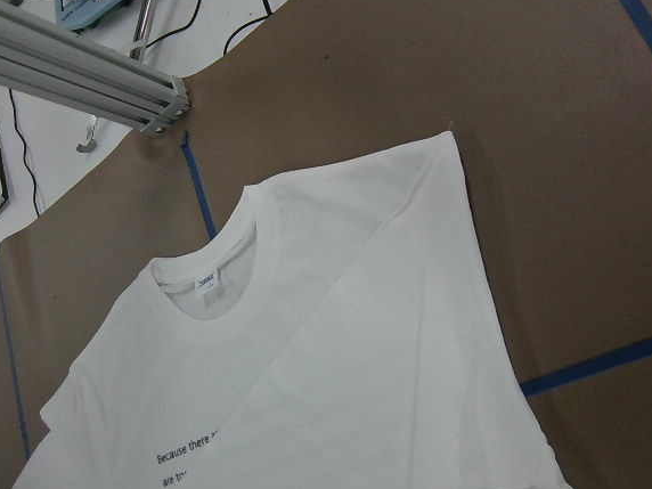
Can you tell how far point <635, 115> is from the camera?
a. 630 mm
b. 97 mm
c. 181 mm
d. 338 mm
d. 338 mm
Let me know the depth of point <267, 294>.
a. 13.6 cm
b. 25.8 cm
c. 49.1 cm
c. 49.1 cm
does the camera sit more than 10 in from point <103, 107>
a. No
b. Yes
b. Yes
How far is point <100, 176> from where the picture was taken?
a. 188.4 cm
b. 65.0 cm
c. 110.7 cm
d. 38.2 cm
b. 65.0 cm
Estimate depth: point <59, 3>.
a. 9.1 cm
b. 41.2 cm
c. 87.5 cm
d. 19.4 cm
c. 87.5 cm
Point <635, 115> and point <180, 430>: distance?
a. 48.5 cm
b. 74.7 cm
a. 48.5 cm
